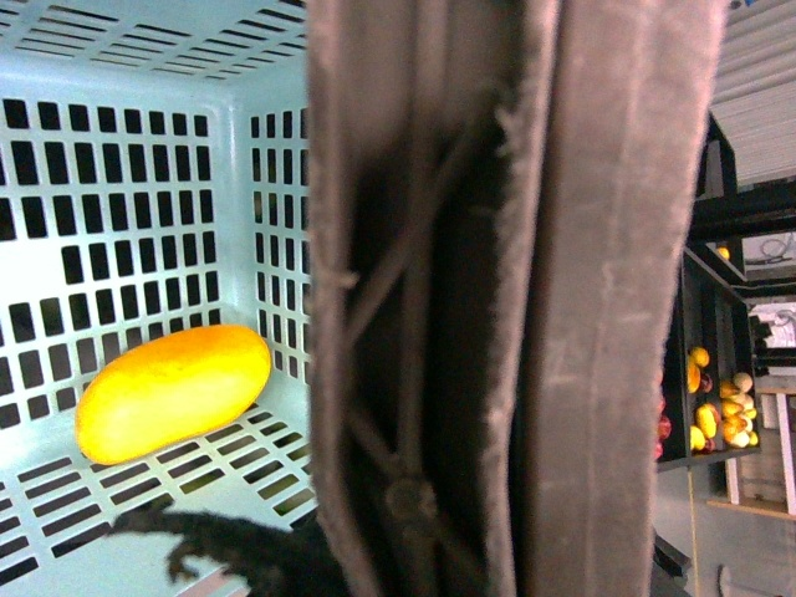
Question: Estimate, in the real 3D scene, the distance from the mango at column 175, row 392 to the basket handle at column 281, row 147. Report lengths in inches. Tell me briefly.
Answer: Roughly 6.1 inches in a straight line.

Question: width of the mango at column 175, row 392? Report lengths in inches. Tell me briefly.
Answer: The mango at column 175, row 392: about 2.5 inches.

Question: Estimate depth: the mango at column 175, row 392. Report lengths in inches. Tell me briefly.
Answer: About 11.2 inches from the camera.

